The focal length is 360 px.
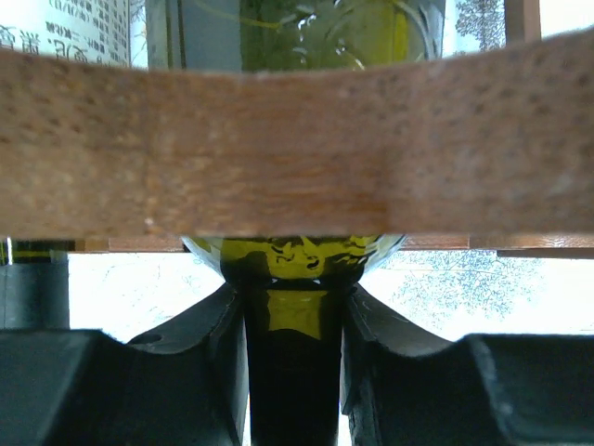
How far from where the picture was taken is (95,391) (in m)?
0.036

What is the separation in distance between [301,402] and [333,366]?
1.5cm

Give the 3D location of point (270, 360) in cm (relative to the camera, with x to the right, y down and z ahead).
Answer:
(-0.9, 4.2, 11.2)

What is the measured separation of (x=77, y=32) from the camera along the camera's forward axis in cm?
11.7

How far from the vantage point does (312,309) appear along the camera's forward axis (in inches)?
4.16

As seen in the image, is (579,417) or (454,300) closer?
(579,417)

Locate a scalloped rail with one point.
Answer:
(297, 159)

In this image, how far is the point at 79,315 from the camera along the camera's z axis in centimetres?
27.0

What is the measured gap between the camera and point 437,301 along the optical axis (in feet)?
0.883

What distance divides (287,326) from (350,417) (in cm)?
3.0

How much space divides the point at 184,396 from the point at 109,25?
0.133 m

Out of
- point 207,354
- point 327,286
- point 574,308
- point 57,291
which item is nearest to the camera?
point 207,354

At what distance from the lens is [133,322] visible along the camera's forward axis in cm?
26.9

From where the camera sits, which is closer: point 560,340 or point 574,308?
point 560,340

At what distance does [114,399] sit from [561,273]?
319mm

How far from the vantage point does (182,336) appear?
0.246 ft

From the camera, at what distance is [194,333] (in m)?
0.078

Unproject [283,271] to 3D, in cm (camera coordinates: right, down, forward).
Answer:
(-0.4, 1.2, 9.6)
